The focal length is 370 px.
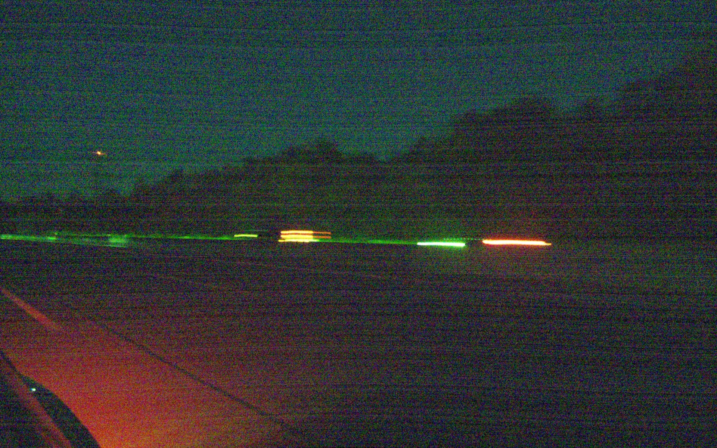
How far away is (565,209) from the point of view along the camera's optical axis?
28813 millimetres

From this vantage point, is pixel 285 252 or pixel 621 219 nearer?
pixel 285 252

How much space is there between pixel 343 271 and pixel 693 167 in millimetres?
24745

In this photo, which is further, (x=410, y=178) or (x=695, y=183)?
(x=410, y=178)

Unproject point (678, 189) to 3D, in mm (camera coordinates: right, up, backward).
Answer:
(21361, 2142, -24463)

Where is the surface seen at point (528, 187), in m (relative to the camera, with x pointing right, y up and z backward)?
(13.98, 2.74, -29.57)

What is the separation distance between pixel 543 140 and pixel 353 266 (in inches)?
998

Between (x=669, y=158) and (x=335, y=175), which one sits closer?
(x=669, y=158)

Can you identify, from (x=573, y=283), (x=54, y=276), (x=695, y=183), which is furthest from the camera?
(x=695, y=183)

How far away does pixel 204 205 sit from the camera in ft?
221

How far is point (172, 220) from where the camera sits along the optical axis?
2893 inches

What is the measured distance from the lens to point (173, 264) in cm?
1619

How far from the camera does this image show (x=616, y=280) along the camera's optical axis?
8546 mm

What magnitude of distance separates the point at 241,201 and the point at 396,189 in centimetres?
3030

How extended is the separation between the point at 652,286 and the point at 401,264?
659cm

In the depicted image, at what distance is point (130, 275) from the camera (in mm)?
12455

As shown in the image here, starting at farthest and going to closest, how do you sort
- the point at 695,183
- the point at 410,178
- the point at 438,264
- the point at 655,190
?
the point at 410,178
the point at 655,190
the point at 695,183
the point at 438,264

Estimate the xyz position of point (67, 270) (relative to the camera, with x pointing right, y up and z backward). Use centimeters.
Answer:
(-1117, -182, -1458)

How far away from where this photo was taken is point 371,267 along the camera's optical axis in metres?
13.2

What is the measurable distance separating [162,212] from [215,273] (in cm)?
7235

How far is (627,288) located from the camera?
8390 mm

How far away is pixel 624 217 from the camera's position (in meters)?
26.4

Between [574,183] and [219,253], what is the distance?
25.7 m
